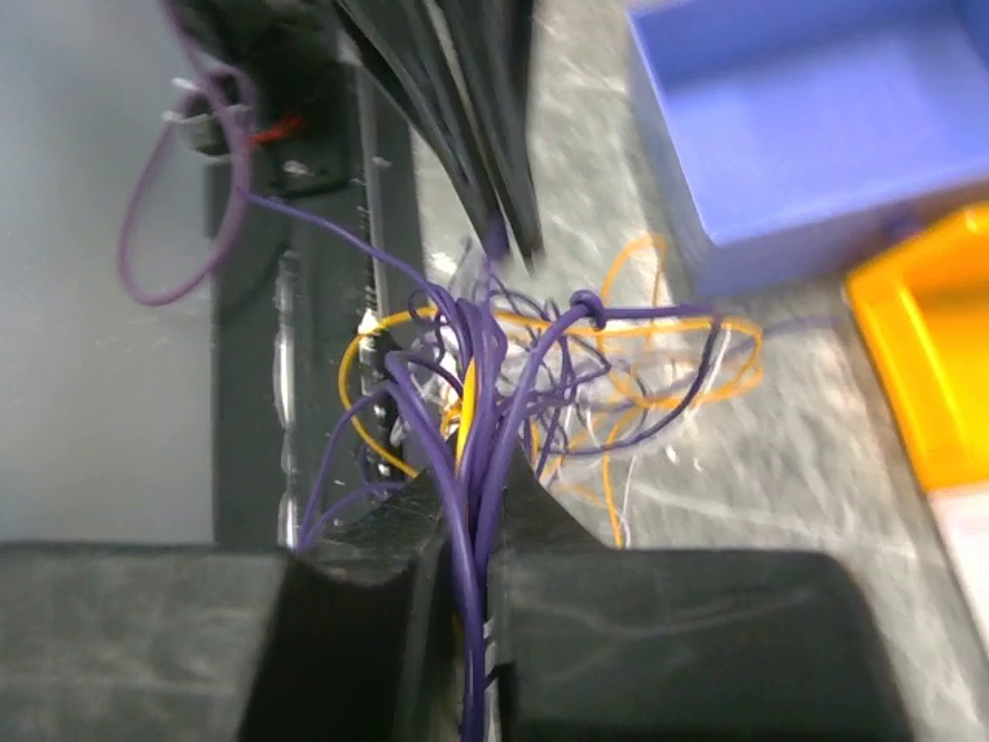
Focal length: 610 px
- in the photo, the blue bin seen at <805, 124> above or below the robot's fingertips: above
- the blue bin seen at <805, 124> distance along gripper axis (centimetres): 29.6
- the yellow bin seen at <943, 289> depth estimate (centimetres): 34.4
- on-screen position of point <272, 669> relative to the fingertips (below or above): below
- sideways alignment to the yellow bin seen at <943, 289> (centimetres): right: 25.4
